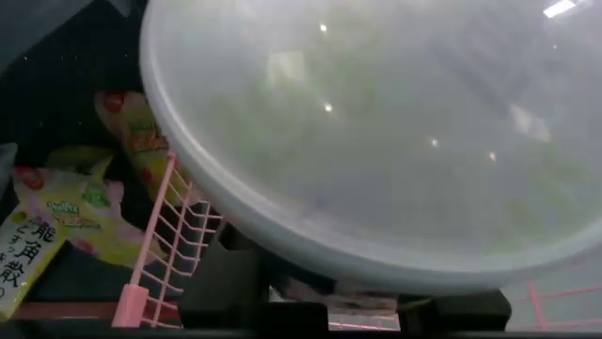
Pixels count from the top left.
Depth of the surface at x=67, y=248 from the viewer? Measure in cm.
53.7 cm.

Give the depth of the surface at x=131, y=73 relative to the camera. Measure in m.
That's 0.465 m.

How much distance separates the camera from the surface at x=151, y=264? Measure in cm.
Depth: 51.8 cm.

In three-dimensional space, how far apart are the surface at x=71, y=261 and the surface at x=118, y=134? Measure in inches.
Best guess: 9.3 in.

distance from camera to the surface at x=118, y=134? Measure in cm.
I'd estimate 49.1 cm.

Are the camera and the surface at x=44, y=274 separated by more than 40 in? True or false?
false

